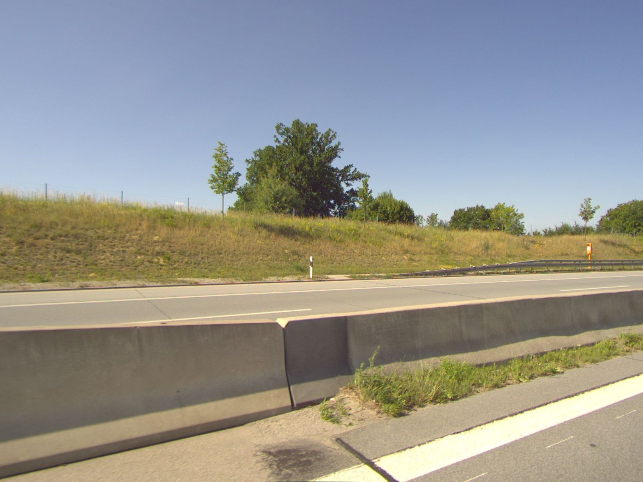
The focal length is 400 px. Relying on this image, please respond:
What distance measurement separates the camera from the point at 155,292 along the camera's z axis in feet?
39.7

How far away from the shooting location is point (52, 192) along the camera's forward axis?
2469cm

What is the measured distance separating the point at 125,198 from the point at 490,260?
88.0ft

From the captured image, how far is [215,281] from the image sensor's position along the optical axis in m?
16.3

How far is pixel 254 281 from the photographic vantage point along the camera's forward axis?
53.0 ft

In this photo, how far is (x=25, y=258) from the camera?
16278mm

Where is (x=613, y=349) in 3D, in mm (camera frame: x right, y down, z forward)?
(4318, 1545, 5963)

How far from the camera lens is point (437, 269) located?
2436 cm

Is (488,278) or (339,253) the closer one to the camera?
(488,278)

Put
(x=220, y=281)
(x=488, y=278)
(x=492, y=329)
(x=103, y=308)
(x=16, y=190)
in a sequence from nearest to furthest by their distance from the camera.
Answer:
(x=492, y=329) < (x=103, y=308) < (x=220, y=281) < (x=488, y=278) < (x=16, y=190)

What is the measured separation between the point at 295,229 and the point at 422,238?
10982 mm

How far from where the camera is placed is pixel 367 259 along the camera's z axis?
25623mm

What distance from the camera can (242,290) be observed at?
13104 millimetres

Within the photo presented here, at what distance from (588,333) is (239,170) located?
2168 centimetres

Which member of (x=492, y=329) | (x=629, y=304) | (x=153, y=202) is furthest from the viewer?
(x=153, y=202)

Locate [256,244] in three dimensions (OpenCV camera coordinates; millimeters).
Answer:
(-3831, 204, 23121)

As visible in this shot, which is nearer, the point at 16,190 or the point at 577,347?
the point at 577,347

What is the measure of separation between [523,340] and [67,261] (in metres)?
17.8

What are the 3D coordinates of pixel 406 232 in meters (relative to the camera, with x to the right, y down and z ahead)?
(6.75, -0.64, 31.80)

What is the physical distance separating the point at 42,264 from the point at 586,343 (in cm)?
1854

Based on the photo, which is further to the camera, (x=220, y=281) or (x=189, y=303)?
(x=220, y=281)

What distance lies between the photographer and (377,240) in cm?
2875

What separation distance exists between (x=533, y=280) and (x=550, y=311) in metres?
14.7
